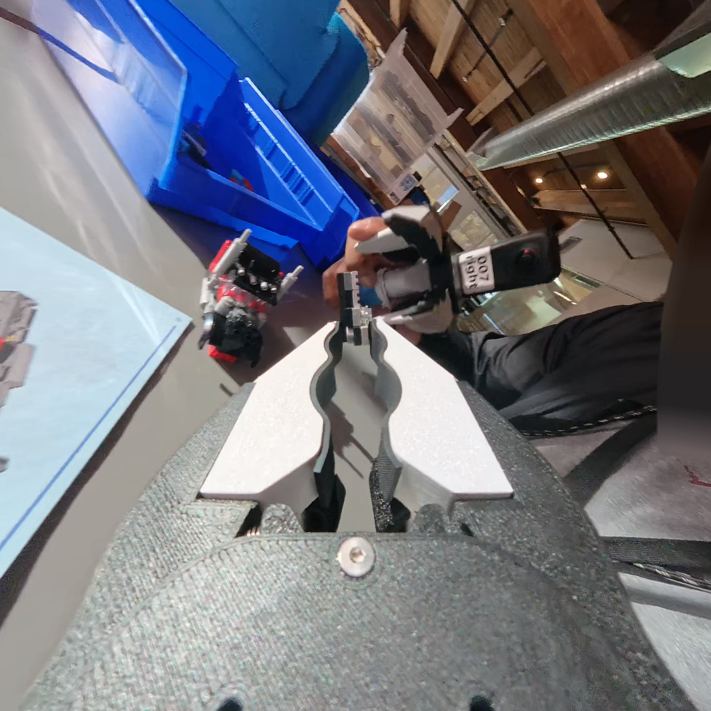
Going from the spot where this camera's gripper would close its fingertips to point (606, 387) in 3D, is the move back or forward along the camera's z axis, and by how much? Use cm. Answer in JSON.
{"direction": "forward", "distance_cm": 15.6}

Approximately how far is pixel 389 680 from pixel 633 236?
6.281 meters

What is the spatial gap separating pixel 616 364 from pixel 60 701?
0.422 meters

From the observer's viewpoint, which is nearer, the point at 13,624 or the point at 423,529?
the point at 423,529

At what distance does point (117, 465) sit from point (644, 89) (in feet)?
10.543

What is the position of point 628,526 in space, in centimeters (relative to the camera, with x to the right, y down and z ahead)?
(20.2, 12.7, 22.1)

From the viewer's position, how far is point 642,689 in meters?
0.040

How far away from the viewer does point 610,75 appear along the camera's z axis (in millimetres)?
2214

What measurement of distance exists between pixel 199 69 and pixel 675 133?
4.521m

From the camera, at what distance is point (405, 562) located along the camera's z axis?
4.9 centimetres

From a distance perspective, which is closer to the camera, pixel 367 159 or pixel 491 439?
pixel 491 439

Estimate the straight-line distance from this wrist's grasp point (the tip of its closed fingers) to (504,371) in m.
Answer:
0.347

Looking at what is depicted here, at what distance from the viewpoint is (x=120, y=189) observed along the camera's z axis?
0.235 m

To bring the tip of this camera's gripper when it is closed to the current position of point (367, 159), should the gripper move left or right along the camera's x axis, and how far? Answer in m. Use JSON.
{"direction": "right", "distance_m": 0.061}

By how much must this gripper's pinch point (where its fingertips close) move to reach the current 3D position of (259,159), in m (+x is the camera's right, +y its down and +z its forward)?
(-0.135, -0.261, 0.269)

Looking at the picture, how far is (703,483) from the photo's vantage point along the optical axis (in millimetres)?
209

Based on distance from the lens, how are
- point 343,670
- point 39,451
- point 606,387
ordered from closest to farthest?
point 343,670, point 39,451, point 606,387

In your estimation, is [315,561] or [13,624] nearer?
[315,561]

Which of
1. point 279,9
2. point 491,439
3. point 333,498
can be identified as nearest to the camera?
point 491,439

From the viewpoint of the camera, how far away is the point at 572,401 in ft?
1.049

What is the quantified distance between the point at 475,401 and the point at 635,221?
19.944ft

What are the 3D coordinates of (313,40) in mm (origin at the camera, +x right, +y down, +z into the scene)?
(-66, -493, 467)

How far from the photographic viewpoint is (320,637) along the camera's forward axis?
0.042 meters

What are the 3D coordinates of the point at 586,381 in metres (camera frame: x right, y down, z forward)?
(0.253, 0.029, 0.327)

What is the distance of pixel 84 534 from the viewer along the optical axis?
0.338 ft

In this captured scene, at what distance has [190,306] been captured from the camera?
20.9cm

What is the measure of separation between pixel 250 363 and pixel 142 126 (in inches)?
8.07
